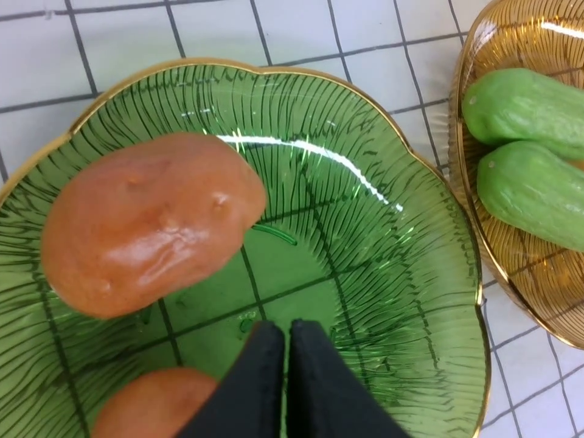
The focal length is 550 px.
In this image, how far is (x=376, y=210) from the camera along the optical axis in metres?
0.31

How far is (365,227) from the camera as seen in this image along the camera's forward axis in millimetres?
313

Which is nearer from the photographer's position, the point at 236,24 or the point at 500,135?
the point at 236,24

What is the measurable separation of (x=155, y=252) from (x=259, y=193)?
0.05 m

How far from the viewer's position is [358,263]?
0.31 metres

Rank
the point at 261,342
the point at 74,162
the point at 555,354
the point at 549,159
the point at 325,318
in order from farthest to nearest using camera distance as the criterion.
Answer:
the point at 555,354
the point at 549,159
the point at 325,318
the point at 74,162
the point at 261,342

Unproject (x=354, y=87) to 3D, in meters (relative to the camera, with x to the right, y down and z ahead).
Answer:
(0.031, -0.066, 0.277)

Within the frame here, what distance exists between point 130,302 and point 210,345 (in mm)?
68

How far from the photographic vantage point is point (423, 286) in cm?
31.3

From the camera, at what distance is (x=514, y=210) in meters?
0.33

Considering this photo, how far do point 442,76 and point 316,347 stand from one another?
30.1 cm

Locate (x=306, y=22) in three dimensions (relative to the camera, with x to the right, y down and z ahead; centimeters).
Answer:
(0.8, -11.3, 32.0)

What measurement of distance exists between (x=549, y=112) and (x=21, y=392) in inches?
12.36

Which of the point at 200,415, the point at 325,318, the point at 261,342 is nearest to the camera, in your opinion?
the point at 200,415

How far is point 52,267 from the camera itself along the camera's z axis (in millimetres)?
204

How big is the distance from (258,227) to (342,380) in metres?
0.20

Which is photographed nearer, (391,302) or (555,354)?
(391,302)

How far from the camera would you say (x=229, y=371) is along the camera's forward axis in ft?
0.30

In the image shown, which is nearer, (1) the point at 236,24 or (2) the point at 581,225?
(1) the point at 236,24

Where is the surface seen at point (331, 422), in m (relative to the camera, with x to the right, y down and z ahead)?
(0.005, 0.029, 0.077)

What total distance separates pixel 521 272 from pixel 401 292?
0.10m

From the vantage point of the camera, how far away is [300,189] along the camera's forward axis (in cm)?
29.9

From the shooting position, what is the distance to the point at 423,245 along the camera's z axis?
0.31m
